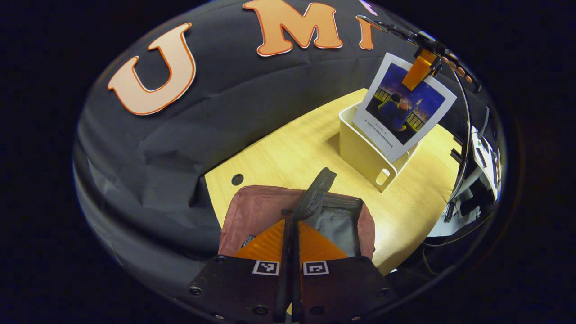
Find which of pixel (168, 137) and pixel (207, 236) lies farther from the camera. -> Probably pixel (207, 236).
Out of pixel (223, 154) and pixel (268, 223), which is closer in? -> It's pixel (268, 223).
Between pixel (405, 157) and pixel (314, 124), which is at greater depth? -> Pixel (314, 124) is the farther one.
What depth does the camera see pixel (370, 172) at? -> Estimated at 40.0 cm.
